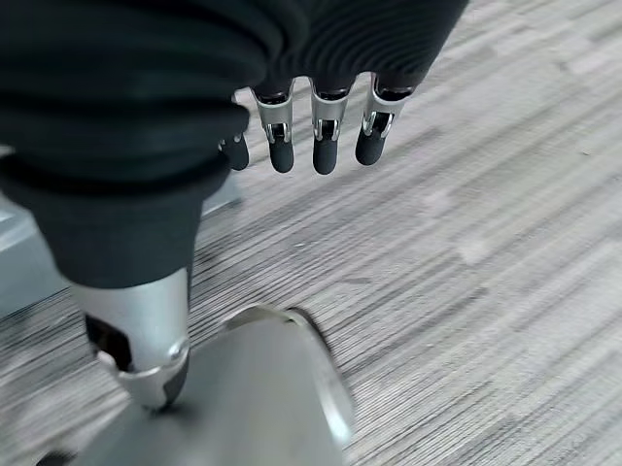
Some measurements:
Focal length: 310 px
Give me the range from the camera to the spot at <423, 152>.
The spot at <423, 152> sits about 538 mm away.
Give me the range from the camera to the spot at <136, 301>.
The spot at <136, 301> sits about 61 mm away.
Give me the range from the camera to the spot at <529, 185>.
The spot at <529, 185> sits about 526 mm away.
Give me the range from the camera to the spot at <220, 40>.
The spot at <220, 40> sits about 44 mm away.
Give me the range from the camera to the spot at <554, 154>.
The spot at <554, 154> sits about 542 mm away.
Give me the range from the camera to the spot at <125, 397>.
The spot at <125, 397> sits about 430 mm away.
